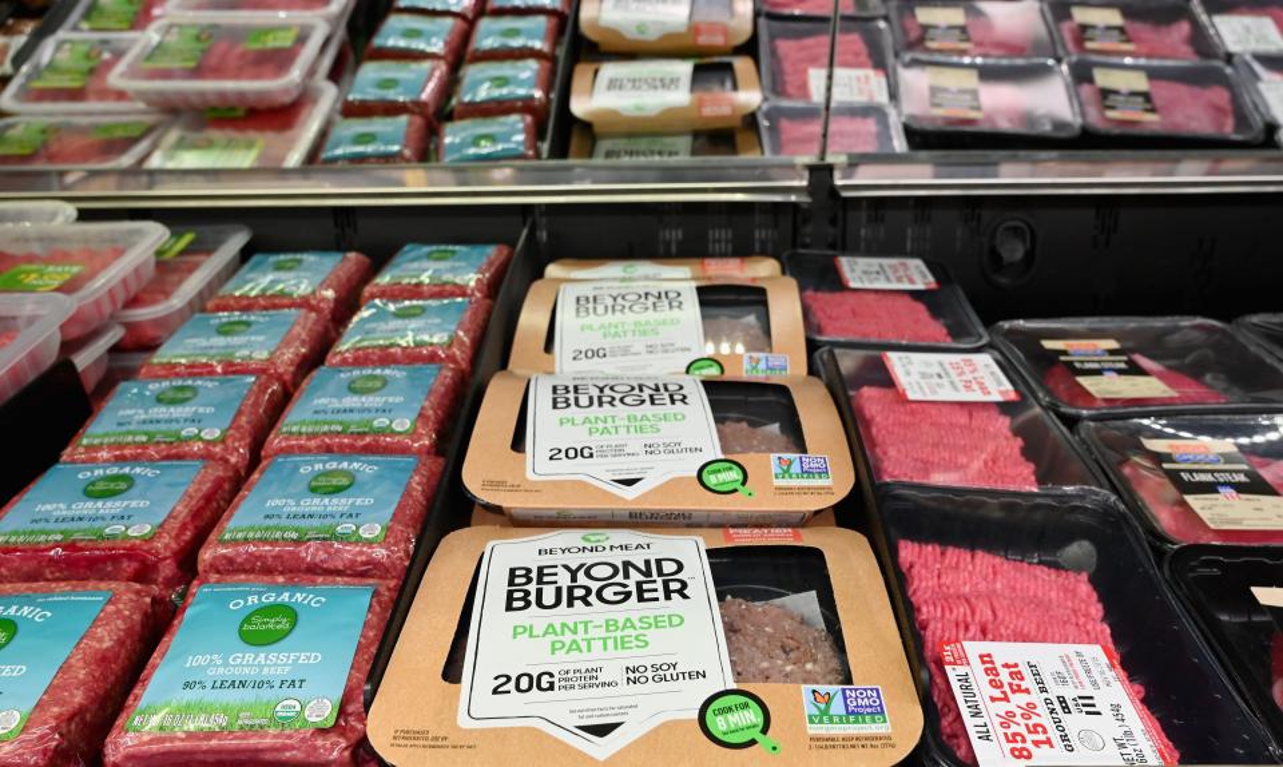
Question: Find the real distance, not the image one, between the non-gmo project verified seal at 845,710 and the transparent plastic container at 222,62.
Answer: 83.9 centimeters

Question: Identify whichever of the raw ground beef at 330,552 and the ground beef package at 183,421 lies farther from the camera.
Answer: The ground beef package

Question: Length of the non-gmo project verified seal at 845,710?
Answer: 3.6 centimeters

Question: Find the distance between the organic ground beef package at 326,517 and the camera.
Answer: 59.3 centimeters

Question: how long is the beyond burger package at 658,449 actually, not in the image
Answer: 20.8 centimeters

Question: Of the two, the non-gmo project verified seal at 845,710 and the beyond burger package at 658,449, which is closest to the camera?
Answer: The non-gmo project verified seal

